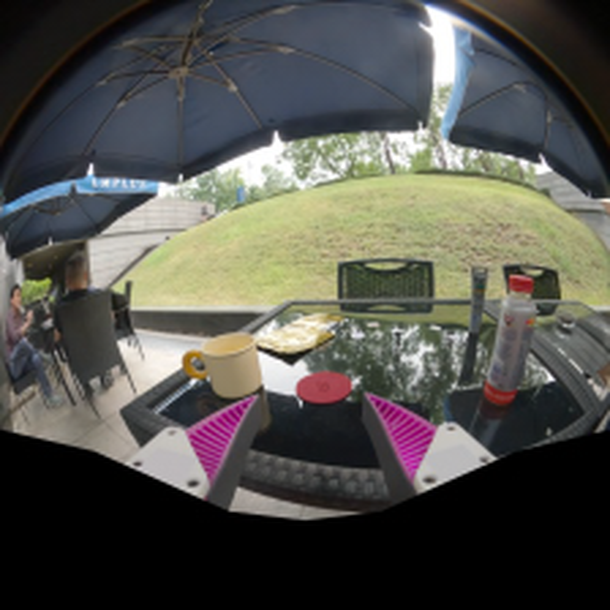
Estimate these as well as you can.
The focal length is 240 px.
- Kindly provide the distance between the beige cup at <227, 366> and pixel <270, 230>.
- 14.5 ft
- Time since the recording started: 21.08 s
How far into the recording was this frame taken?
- 21.08 s
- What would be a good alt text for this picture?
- A gripper reaches over a dark glass patio table with a mug, a red disc and a bottle, facing a grassy slope.
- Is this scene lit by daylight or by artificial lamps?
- Daylight
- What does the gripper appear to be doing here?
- It seems to be approaching the items on the table, perhaps to move the mug or the red disc.
